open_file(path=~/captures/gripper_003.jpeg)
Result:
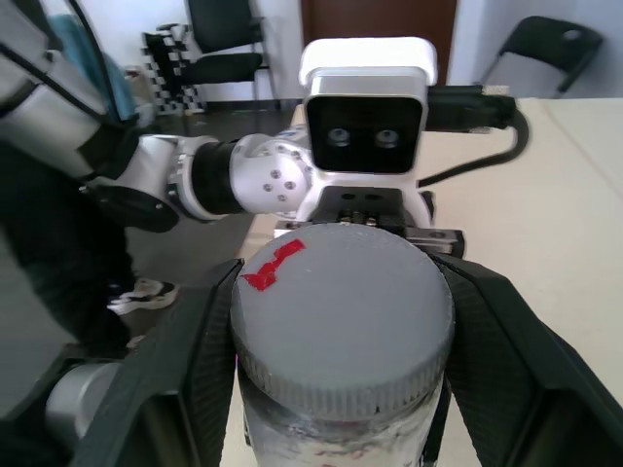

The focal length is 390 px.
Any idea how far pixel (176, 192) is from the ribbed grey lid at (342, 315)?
approximately 251 mm
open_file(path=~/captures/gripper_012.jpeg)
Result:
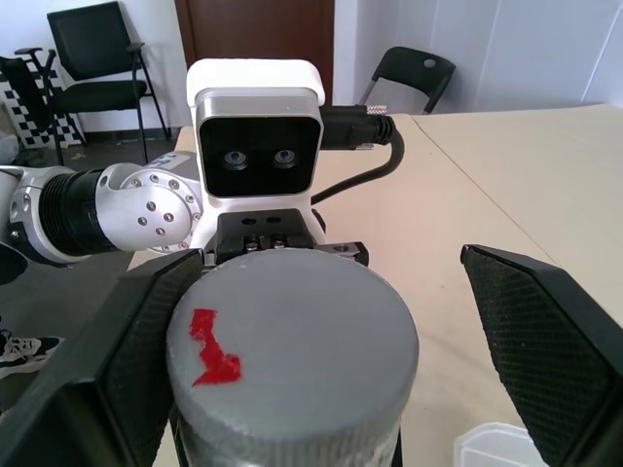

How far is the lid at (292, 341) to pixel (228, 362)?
approximately 12 mm
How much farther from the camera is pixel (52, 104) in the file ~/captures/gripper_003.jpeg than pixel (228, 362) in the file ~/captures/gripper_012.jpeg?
180 mm
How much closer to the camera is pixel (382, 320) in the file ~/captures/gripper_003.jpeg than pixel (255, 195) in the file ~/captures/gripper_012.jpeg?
77 mm
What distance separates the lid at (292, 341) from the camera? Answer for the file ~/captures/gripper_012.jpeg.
approximately 69 mm
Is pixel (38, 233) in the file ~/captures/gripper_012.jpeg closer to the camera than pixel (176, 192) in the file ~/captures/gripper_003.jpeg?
yes
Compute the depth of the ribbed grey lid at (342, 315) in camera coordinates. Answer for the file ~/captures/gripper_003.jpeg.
approximately 77 mm
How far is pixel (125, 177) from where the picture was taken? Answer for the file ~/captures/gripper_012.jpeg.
approximately 248 mm
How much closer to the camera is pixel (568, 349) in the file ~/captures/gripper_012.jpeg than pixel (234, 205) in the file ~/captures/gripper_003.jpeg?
237 mm
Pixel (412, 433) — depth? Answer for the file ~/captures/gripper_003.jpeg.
approximately 78 mm
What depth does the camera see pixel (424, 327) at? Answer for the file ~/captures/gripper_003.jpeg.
approximately 76 mm
